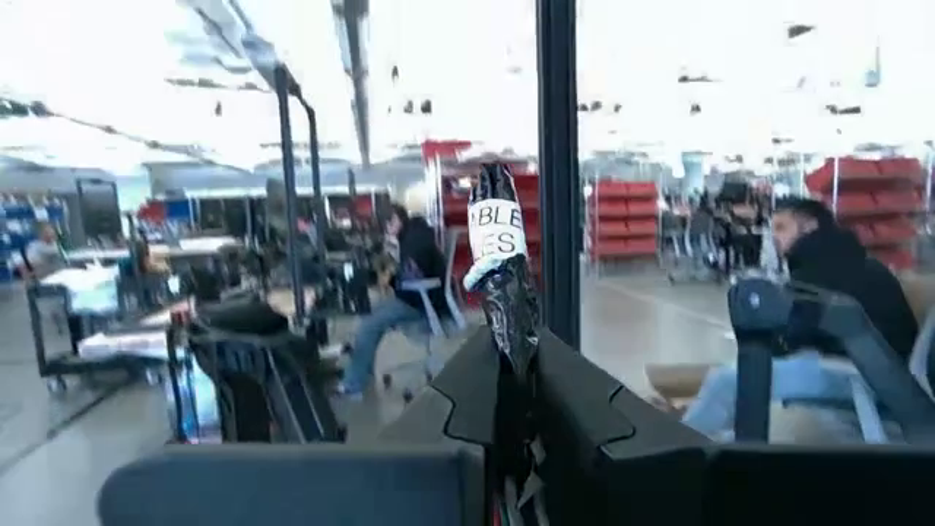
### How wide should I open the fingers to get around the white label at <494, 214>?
approx. 1 cm

